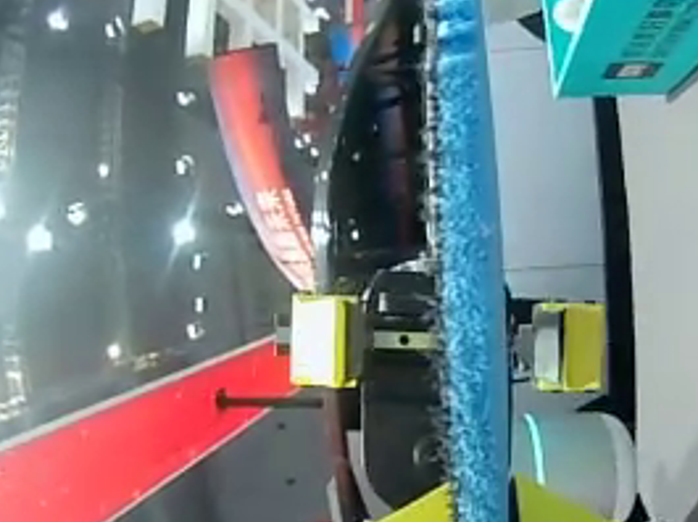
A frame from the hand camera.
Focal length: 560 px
Determine whether the spot at pixel (156, 1) is positioned farther from the camera than the spot at pixel (22, 151). Write 1 for yes and 0 for no.
Answer: 1
Which sits closer to the camera, the spot at pixel (35, 378) or the spot at pixel (172, 336), in this frame?
Answer: the spot at pixel (35, 378)
the spot at pixel (351, 264) vs the spot at pixel (80, 278), which is further away
Answer: the spot at pixel (80, 278)
In this picture, how far from the camera is the spot at pixel (159, 270)?
Answer: about 5.98 meters
What's the 3D distance the spot at pixel (159, 270) to the spot at pixel (80, 278)?
Answer: about 1.12 meters
How far is the spot at pixel (351, 264) from the spot at pixel (172, 336)?
Answer: about 4.04 meters
